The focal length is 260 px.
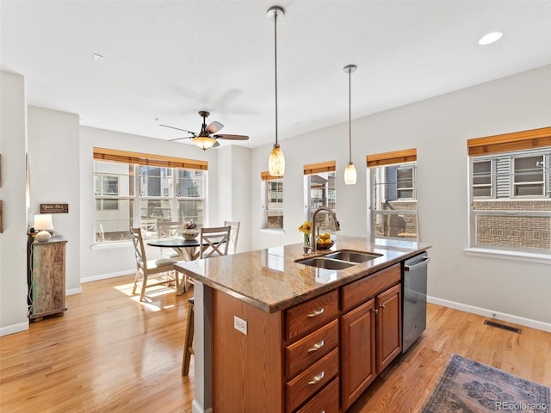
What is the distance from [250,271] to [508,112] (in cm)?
331

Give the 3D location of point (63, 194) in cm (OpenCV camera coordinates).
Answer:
(-312, -17, 379)

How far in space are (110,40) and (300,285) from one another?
2.52 m

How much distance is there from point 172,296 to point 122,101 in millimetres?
2790

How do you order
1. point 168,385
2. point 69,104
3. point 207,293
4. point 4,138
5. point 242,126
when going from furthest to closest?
point 242,126
point 69,104
point 4,138
point 168,385
point 207,293

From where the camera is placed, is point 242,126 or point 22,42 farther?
point 242,126

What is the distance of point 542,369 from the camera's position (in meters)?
2.08

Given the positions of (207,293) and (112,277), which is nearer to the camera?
(207,293)

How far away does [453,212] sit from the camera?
3246mm

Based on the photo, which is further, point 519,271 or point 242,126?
point 242,126

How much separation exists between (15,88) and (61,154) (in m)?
1.19

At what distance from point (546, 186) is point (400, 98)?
185 cm

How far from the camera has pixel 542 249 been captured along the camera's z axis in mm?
2779

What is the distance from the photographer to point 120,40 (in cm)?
219

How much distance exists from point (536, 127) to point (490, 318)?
2.14 metres

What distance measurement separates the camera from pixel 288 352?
1.21m

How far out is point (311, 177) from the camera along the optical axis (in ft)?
16.5

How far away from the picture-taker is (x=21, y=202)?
2799mm

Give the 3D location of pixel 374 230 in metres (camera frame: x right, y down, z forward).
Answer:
(1.57, 0.38, 4.11)

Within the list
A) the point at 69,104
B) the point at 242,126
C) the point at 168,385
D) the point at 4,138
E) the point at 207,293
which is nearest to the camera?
the point at 207,293

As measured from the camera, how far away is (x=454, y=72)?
2738 mm

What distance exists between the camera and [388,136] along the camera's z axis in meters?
3.80

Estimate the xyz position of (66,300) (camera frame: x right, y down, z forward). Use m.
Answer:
(-2.93, 1.33, 3.62)
